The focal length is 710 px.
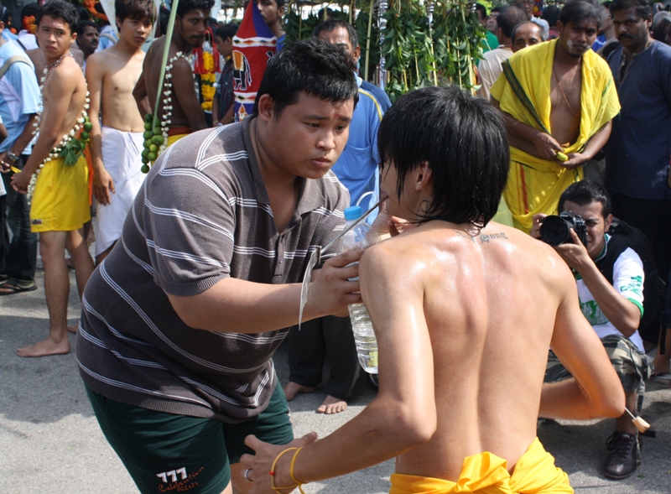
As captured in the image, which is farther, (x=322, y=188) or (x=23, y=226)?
(x=23, y=226)

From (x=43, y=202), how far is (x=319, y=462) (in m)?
3.67

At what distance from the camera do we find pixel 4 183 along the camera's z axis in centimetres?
574

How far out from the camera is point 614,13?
15.6 feet

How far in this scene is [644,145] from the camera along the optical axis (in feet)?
15.5

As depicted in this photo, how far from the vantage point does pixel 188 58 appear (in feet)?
15.6

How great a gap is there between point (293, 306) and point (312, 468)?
439 millimetres

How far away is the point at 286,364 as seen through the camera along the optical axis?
4535 millimetres

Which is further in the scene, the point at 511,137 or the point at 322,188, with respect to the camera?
the point at 511,137

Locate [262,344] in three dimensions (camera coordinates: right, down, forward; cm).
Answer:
(-22, 29, 214)

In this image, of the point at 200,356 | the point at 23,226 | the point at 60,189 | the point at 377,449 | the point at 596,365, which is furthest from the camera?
the point at 23,226

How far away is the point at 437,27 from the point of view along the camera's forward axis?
15.0 feet

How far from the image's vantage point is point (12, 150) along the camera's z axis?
5230 millimetres

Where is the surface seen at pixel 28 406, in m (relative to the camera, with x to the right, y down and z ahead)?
(-1.69, 0.88, 3.92)

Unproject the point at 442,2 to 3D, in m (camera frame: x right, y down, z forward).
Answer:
(0.67, -1.54, 4.49)

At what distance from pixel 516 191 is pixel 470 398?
3363 mm

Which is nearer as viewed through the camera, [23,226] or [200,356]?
[200,356]

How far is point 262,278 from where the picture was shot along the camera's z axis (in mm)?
2098

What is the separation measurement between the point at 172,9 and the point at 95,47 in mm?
5018

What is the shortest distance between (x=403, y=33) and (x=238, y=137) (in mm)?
2621

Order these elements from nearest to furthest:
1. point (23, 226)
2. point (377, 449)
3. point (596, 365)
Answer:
point (377, 449), point (596, 365), point (23, 226)

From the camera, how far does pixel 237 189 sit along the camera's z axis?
75.5 inches

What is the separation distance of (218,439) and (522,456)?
103cm
